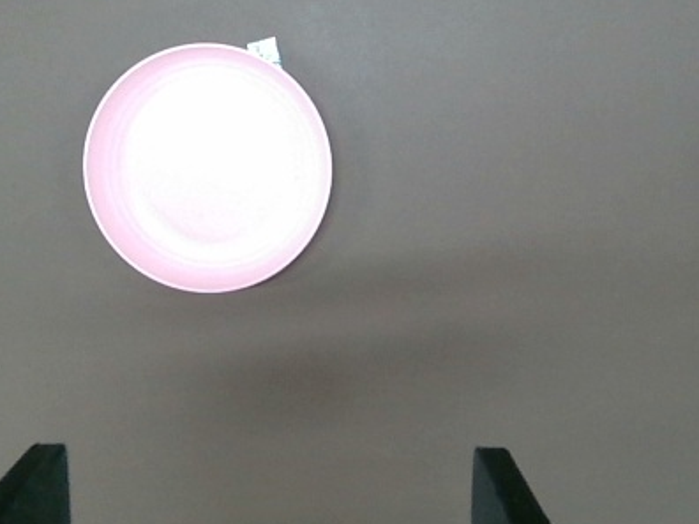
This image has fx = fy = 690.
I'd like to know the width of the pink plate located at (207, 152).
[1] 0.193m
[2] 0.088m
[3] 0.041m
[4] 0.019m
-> 1
